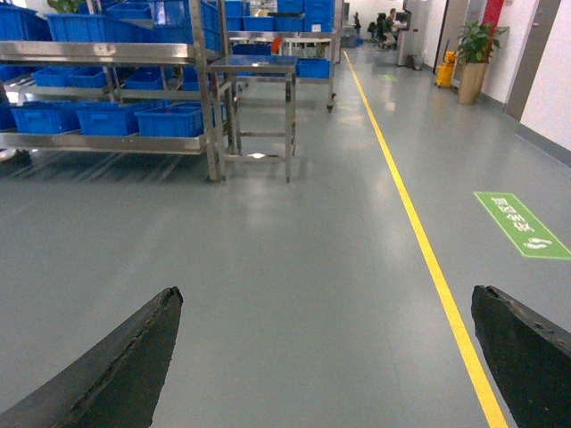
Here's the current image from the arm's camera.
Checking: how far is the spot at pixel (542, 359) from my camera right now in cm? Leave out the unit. 8
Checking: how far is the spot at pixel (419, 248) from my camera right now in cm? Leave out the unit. 188
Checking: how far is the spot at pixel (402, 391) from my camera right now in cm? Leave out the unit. 117
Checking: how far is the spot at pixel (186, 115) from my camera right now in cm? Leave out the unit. 222
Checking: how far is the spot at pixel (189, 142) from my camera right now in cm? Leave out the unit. 228
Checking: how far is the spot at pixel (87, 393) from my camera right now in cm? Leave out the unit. 6
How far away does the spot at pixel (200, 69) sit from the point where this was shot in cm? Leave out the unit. 216
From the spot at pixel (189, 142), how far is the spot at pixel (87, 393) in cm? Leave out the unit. 237
